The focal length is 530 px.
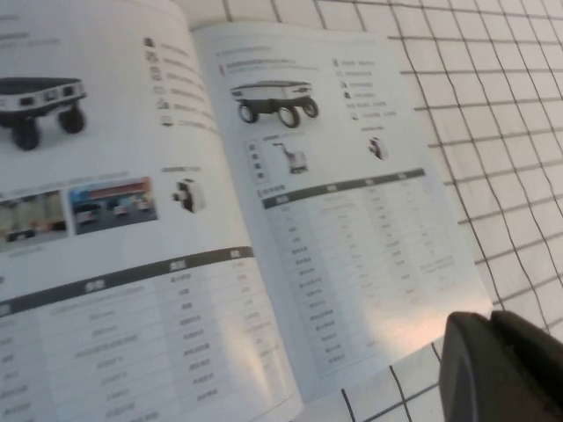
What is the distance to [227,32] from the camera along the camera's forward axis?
1.434ft

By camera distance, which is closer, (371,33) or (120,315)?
(120,315)

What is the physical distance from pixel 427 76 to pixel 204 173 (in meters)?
0.319

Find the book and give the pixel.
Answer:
(264, 290)

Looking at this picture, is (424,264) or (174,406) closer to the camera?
(174,406)

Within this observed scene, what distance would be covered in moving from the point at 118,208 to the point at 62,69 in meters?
0.086

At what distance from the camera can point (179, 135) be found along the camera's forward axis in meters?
0.327

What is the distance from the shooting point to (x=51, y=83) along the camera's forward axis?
296mm

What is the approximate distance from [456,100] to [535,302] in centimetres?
21.9

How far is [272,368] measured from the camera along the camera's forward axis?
320 mm

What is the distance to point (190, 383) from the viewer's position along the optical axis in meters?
0.288

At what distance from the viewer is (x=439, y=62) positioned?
1.864 feet

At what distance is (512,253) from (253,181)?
0.927 feet

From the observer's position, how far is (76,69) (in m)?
0.305

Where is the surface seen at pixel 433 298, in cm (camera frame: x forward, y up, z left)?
(45.3, -6.8, -13.2)

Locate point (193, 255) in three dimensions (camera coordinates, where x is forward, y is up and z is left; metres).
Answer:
(0.309, -0.022, 0.049)

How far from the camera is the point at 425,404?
41.6 cm
